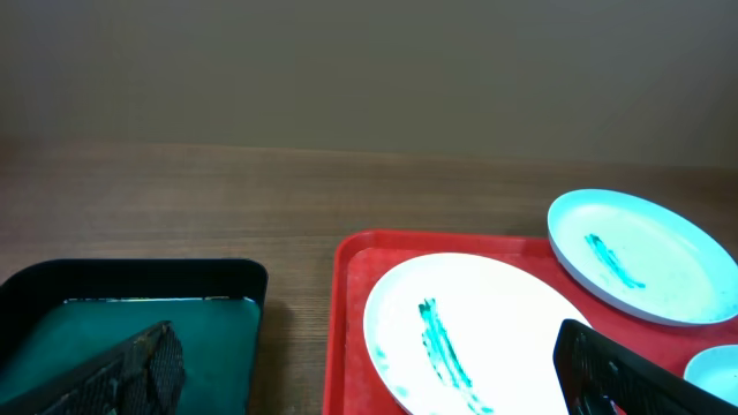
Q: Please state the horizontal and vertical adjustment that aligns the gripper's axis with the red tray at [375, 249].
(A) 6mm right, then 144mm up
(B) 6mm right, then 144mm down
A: B
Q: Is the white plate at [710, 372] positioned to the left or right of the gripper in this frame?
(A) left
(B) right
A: B
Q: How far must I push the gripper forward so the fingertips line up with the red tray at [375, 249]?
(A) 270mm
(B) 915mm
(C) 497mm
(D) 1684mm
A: A
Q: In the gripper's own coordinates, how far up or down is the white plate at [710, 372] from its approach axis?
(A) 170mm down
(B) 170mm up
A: A
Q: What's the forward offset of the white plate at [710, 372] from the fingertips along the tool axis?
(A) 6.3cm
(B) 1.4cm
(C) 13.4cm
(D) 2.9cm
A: C
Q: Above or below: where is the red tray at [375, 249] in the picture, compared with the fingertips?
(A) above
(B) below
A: A
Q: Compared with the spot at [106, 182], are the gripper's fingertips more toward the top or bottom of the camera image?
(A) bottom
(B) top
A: A
